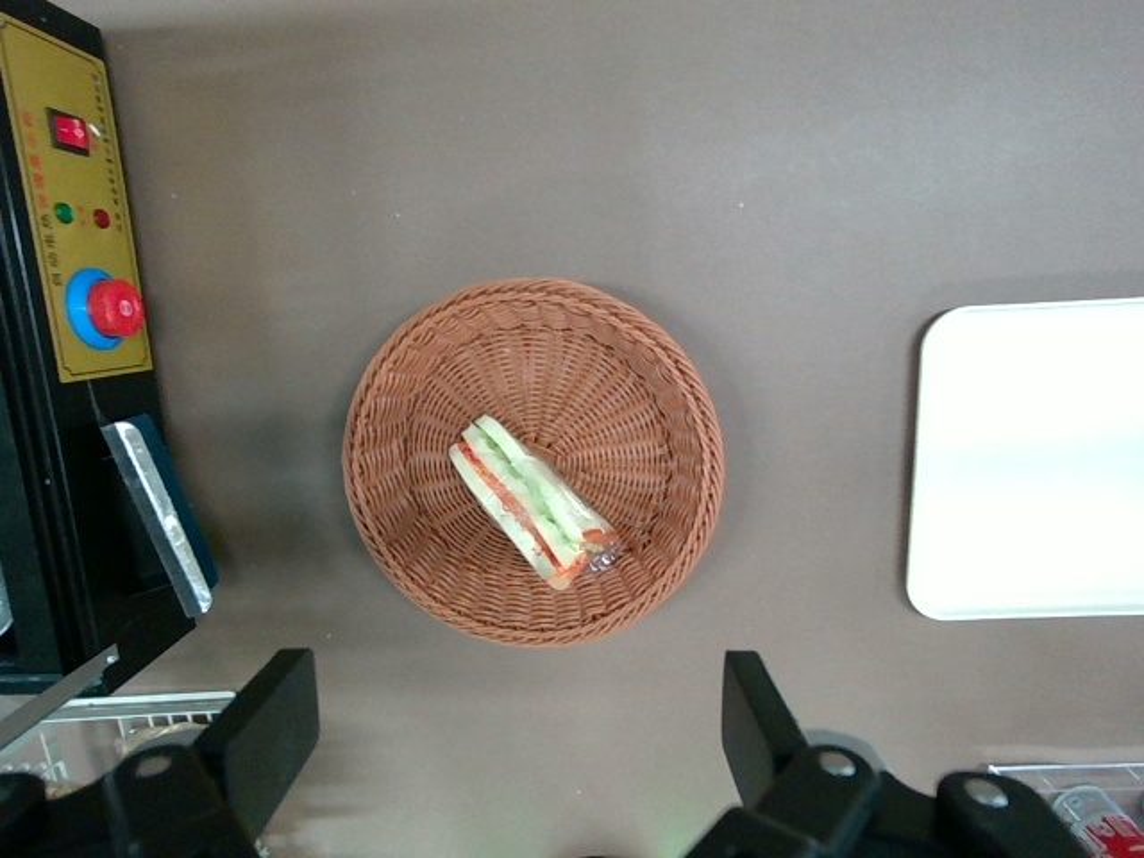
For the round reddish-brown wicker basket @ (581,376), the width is 29.1 cm.
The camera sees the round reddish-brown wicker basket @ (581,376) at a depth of 55.1 cm.
